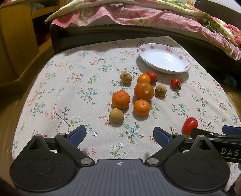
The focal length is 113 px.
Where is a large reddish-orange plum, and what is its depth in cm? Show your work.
Position in the image: (143, 91)
Edge pixels: (134, 89), (154, 92)
Apparent span = sqrt((154 - 134)**2 + (92 - 89)**2) = 20 px
Actual span ~ 4.2 cm
Depth = focal length * actual span / apparent span = 113 * 4.2 / 20 = 23.7 cm
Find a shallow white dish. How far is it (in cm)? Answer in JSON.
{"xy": [150, 47], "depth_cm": 37.7}
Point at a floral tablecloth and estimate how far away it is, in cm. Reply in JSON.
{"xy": [68, 84], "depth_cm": 26.2}
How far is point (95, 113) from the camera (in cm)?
21.9
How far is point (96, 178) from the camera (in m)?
0.047
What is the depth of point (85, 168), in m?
0.054
